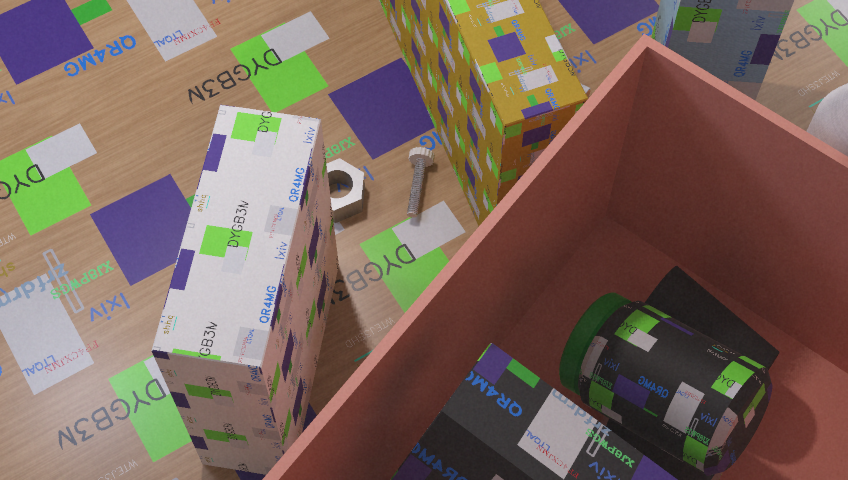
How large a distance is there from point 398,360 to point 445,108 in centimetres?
28.6

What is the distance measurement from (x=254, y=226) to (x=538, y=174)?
16.7 cm

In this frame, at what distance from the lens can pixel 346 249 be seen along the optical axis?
102.7 centimetres

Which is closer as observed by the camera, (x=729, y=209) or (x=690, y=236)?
(x=729, y=209)

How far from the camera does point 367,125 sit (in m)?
1.076

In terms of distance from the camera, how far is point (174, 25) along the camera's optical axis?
3.671ft

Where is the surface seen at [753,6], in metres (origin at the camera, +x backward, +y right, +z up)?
(-0.908, 0.215, 0.152)

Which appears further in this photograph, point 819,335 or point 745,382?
point 819,335

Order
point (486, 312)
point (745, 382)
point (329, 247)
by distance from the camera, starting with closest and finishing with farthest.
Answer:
point (745, 382), point (486, 312), point (329, 247)

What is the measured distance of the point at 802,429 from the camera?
0.960m

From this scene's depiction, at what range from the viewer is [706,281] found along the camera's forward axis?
1.012 meters

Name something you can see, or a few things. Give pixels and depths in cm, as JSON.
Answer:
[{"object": "jar", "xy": [666, 382], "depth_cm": 84.6}, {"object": "bolt", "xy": [420, 164], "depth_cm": 104.5}]

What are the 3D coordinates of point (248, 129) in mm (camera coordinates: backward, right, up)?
(-838, -106, 67)

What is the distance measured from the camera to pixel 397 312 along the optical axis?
100.4cm

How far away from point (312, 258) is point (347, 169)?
6.22 inches

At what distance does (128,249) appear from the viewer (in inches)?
40.43

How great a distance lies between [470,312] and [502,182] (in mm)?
110

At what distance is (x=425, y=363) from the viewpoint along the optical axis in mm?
838
